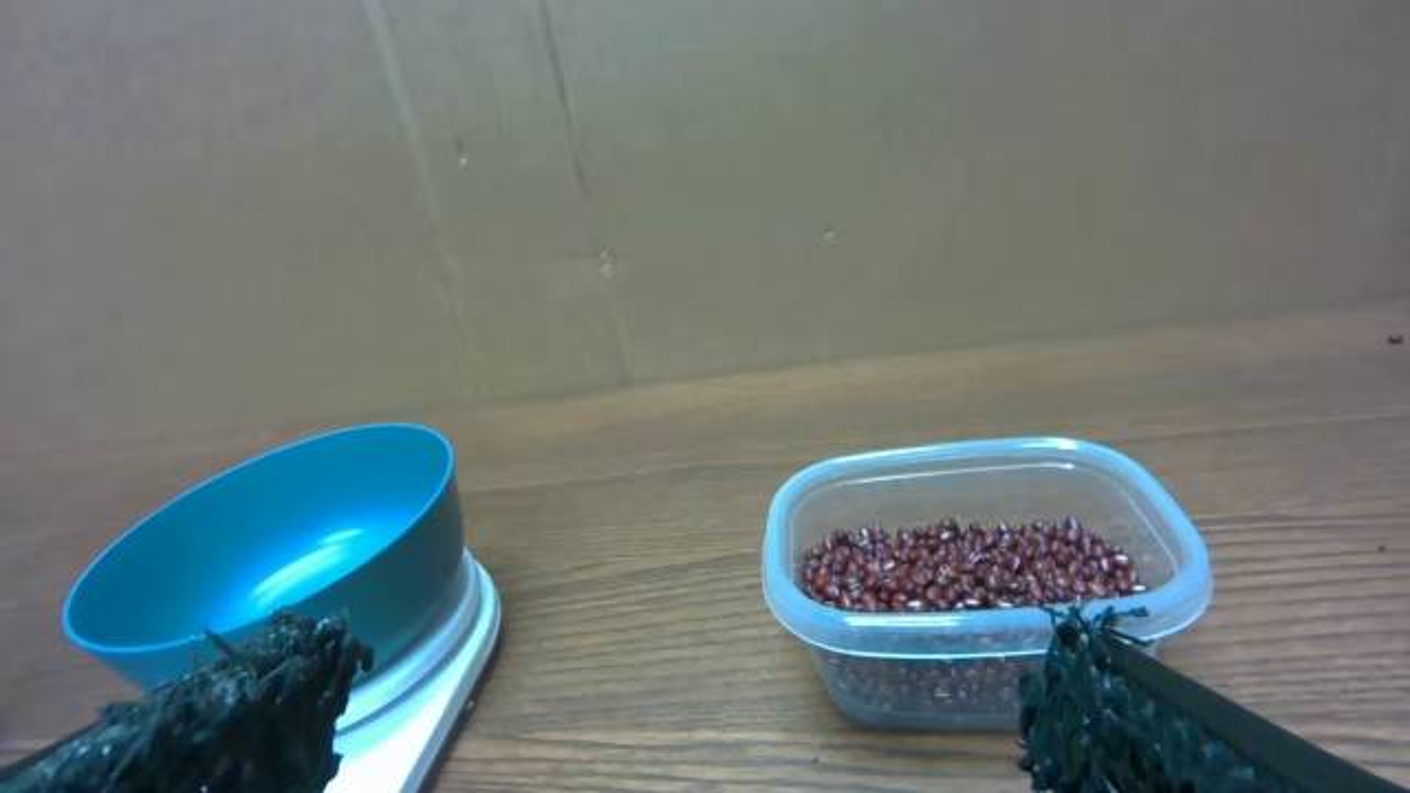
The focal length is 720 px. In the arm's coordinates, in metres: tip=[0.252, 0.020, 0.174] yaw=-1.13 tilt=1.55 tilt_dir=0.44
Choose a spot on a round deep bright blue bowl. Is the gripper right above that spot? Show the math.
Round deep bright blue bowl: pixel (316, 531)
Going straight down, the gripper lands: below the image
Offset right in the image ≈ -0.248 m
Offset up in the image ≈ 0.262 m
Image right, in the arm's axes = (cos(yaw), sin(yaw)) = (cos(-1.13), sin(-1.13)) = (0.427, -0.904)
Image up, in the arm's axes = (-sin(yaw), cos(yaw)) = (0.904, 0.427)
Move = offset right * image right + offset up * image up = -0.248 * (0.427, -0.904) + 0.262 * (0.904, 0.427) = (0.131, 0.336) m
Target = tip + move = (0.252, 0.020) + (0.131, 0.336) = (0.383, 0.356) m
Length of the move = sqrt(0.131^2 + 0.336^2) = 0.361 m
Lined up (within 0.02 m)? 0.361 >= 0.02, so no
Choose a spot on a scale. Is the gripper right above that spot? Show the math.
Scale: pixel (408, 703)
Going straight down, the gripper lands: below the image
Offset right in the image ≈ -0.162 m
Offset up in the image ≈ 0.156 m
Image right, in the arm's axes = (cos(yaw), sin(yaw)) = (cos(-1.13), sin(-1.13)) = (0.427, -0.904)
Image up, in the arm's axes = (-sin(yaw), cos(yaw)) = (0.904, 0.427)
Move = offset right * image right + offset up * image up = -0.162 * (0.427, -0.904) + 0.156 * (0.904, 0.427) = (0.072, 0.213) m
Target = tip + move = (0.252, 0.020) + (0.072, 0.213) = (0.324, 0.233) m
Length of the move = sqrt(0.072^2 + 0.213^2) = 0.225 m
Lined up (within 0.02 m)? 0.225 >= 0.02, so no
